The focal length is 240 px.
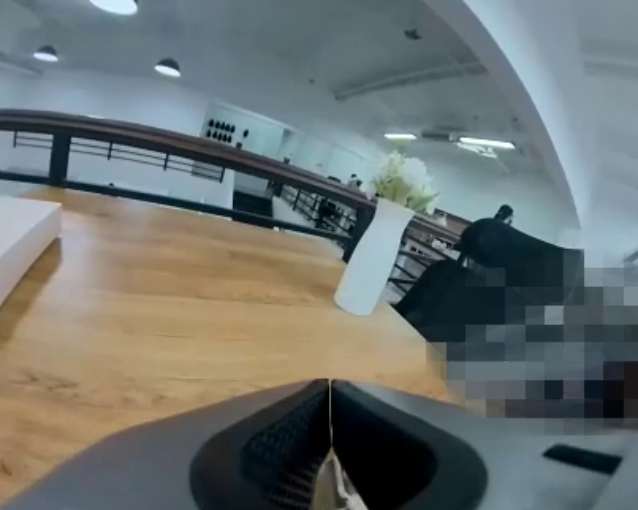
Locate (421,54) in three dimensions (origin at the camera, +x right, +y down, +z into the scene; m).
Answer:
(1.511, -3.042, 2.841)

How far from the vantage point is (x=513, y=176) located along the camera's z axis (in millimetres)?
3747

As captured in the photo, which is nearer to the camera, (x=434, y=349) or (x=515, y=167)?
(x=434, y=349)

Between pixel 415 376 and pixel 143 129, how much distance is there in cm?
99.5

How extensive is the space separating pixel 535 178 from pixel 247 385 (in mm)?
5415

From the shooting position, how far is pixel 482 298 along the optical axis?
576mm

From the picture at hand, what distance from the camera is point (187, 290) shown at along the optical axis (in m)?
0.36

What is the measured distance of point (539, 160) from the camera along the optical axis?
11.063 feet

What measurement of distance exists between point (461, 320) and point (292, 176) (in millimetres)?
764

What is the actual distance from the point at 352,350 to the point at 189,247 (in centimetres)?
40.2

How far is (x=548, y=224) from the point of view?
3237 mm

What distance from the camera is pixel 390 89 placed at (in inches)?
161.77

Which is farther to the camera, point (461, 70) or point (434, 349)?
point (461, 70)

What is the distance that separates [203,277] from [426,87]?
15.830ft

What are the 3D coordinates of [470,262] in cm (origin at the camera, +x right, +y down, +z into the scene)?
(47.8, 2.0, 67.5)

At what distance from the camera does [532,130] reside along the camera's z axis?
150.3 cm

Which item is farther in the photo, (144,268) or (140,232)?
(140,232)

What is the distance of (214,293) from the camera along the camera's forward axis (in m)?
0.38

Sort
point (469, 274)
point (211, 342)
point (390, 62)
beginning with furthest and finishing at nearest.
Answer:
point (390, 62), point (469, 274), point (211, 342)

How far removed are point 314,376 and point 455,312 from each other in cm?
50.8

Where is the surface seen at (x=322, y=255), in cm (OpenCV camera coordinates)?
(1.0, 0.2, 76.9)

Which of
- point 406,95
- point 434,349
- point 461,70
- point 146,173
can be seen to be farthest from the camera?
point 146,173

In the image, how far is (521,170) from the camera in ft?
11.88
